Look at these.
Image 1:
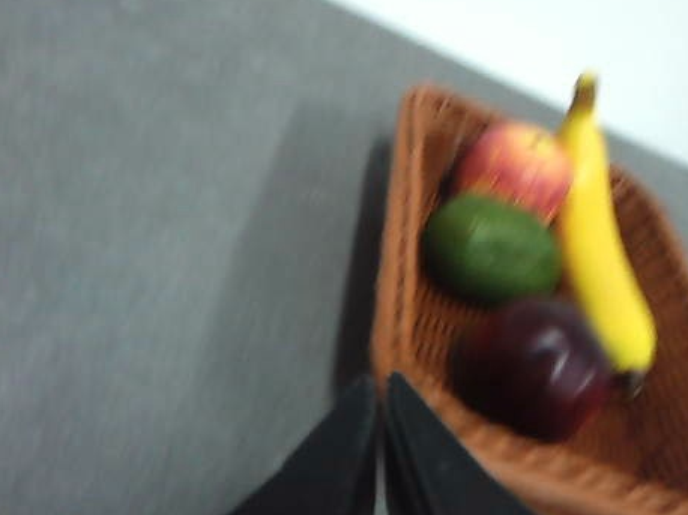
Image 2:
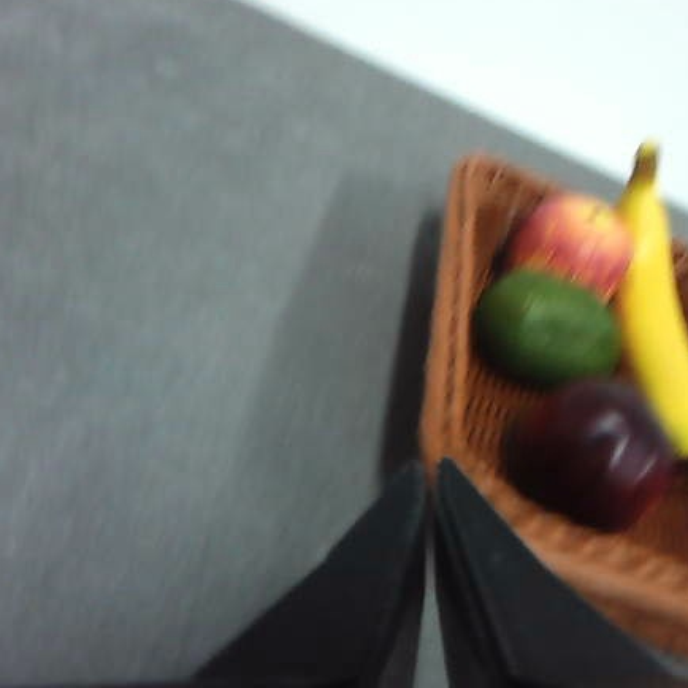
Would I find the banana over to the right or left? right
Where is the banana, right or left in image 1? right
